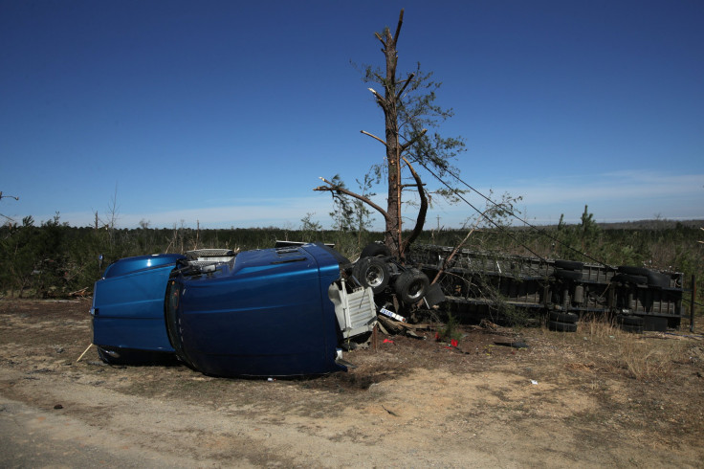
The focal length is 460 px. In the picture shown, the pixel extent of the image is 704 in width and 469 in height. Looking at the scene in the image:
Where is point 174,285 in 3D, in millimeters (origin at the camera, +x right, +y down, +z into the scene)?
(-2266, 653, 5840)

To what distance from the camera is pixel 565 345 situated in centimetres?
770

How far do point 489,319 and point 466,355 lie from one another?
7.99 feet

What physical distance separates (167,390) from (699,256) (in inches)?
796

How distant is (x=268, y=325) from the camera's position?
16.8 ft

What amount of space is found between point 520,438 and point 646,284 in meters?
6.75

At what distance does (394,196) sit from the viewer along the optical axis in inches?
397

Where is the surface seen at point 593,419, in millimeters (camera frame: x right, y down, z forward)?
(2360, 1809, 4469)

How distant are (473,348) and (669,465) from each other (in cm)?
398

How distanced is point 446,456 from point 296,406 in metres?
1.79

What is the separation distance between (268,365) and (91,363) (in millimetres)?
3142

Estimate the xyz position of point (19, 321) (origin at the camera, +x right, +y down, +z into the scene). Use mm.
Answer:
(-7177, 1869, 9875)

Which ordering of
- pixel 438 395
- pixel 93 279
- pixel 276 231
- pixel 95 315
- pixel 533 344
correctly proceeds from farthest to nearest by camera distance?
1. pixel 276 231
2. pixel 93 279
3. pixel 533 344
4. pixel 95 315
5. pixel 438 395

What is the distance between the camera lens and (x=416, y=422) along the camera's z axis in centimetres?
436

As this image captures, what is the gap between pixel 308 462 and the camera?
3.53 m

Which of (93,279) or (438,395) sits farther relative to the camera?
(93,279)

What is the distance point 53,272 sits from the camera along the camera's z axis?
527 inches

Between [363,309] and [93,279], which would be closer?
[363,309]

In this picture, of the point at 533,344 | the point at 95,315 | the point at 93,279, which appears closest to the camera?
the point at 95,315

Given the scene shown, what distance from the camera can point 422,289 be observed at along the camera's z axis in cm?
807

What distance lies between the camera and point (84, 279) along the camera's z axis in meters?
13.4

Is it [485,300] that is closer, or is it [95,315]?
[95,315]

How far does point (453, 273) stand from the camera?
8.98 m
